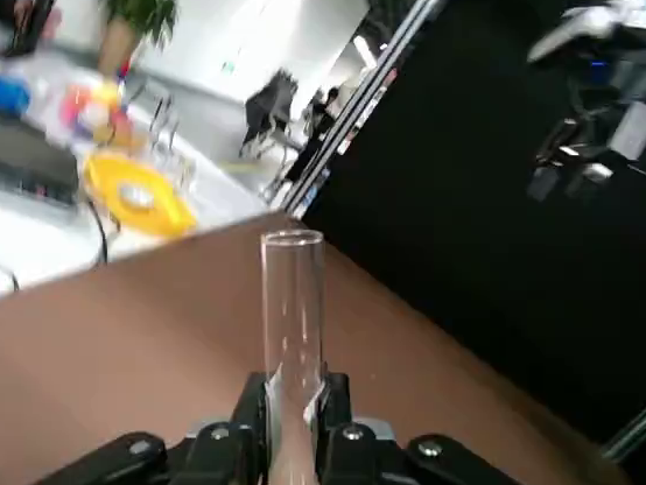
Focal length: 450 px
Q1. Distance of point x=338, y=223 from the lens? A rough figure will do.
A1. 1.4 m

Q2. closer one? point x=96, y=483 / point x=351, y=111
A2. point x=96, y=483

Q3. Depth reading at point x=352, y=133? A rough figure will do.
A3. 1.3 m

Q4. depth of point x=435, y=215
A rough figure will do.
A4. 1.3 m

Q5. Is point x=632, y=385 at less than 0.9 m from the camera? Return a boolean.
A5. false

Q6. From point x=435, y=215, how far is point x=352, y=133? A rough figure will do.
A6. 0.3 m

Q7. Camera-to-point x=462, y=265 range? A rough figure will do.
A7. 1.3 m

